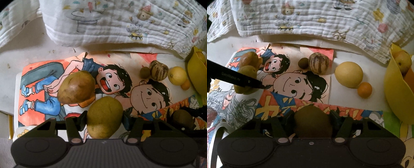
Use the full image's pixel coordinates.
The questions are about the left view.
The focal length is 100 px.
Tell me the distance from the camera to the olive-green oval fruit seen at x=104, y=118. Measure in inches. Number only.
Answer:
4.5
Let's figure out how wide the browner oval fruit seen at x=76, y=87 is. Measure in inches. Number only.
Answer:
1.9
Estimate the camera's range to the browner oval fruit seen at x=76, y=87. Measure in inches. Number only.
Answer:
5.5
